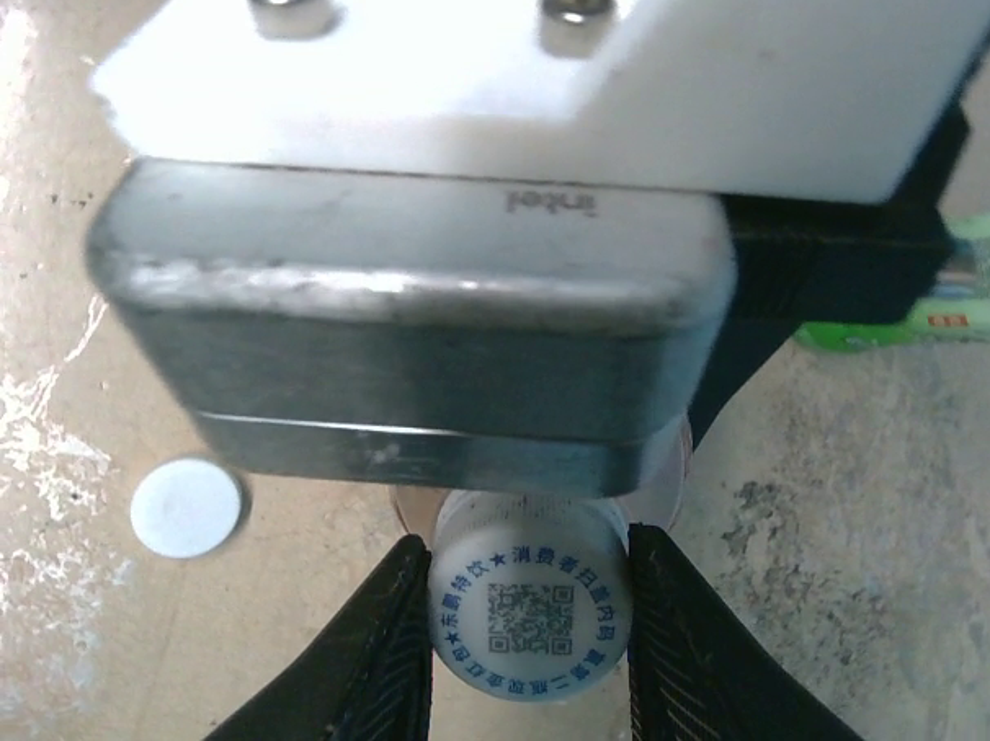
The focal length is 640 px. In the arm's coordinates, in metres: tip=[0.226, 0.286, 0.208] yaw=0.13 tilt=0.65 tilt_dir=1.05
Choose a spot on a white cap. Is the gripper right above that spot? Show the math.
White cap: pixel (528, 576)
Spot straight below the gripper: (532, 563)
Gap right in the image ≈ -0.006 m
Gap up in the image ≈ 0.003 m
Image right, in the arm's axes = (cos(yaw), sin(yaw)) = (cos(0.13), sin(0.13)) = (0.992, 0.130)
Image up, in the arm's axes = (-sin(yaw), cos(yaw)) = (-0.130, 0.992)
Move = gap right * image right + gap up * image up = -0.006 * (0.992, 0.130) + 0.003 * (-0.130, 0.992) = (-0.006, 0.002) m
Target = tip + move = (0.226, 0.286) + (-0.006, 0.002) = (0.220, 0.288) m
Distance to move = sqrt((-0.006)^2 + 0.002^2) = 0.006 m
Lined up (within 0.02 m)? 0.006 < 0.02, so yes
